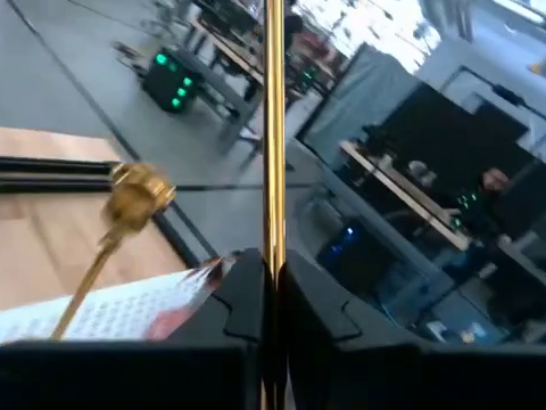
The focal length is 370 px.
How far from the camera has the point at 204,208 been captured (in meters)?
2.693

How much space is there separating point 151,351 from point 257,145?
163.50 inches

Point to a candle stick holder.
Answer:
(273, 114)

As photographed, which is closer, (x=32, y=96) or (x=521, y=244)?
(x=32, y=96)

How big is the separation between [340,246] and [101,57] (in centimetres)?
295.8

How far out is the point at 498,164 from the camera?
326.5cm

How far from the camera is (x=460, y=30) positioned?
3.825m

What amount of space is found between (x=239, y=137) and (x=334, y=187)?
1243 millimetres

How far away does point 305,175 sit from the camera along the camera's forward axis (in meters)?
3.923

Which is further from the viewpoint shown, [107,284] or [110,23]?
[110,23]

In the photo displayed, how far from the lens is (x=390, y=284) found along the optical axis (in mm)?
3163

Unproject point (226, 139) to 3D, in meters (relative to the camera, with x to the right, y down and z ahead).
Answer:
(-0.504, -0.707, 3.954)

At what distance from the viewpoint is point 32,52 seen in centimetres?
283.8

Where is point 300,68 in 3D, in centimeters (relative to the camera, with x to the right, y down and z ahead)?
(29.1, -146.1, 399.4)

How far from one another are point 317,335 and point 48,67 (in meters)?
3.493

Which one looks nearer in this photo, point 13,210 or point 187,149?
point 13,210

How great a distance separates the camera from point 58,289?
0.491 m

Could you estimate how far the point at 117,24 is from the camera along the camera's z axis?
460.5cm
